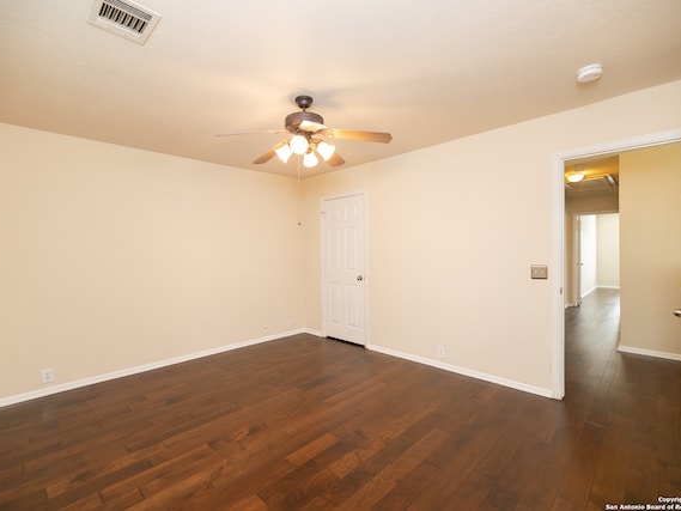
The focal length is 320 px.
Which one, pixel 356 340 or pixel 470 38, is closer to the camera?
pixel 470 38

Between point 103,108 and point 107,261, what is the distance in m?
1.63

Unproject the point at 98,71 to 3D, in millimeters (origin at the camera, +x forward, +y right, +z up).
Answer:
(1990, -1593, 1209)

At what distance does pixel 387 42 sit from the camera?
5.98ft

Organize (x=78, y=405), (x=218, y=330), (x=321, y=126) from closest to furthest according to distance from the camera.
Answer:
(x=321, y=126)
(x=78, y=405)
(x=218, y=330)

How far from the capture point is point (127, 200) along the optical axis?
3451 millimetres

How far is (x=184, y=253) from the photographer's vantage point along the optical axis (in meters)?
3.92

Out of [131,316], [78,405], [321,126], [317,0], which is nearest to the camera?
[317,0]

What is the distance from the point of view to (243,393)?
305cm

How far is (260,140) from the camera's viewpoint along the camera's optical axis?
3.37 m

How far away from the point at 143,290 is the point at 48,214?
3.80 ft

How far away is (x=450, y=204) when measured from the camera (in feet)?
11.9

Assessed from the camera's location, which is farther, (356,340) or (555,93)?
(356,340)

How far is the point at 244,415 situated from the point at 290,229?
3.08 metres

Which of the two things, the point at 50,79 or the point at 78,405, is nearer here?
the point at 50,79

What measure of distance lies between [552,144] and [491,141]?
54cm

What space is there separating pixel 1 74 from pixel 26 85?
14cm

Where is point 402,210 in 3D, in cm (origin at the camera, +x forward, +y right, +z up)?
(404, 77, 58)

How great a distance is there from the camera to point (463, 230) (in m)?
3.52

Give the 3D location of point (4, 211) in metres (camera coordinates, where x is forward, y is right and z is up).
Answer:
(2.73, -3.08, 0.40)

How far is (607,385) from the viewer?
3.23 metres

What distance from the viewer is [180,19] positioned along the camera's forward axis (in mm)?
1577

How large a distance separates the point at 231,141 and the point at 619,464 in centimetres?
410
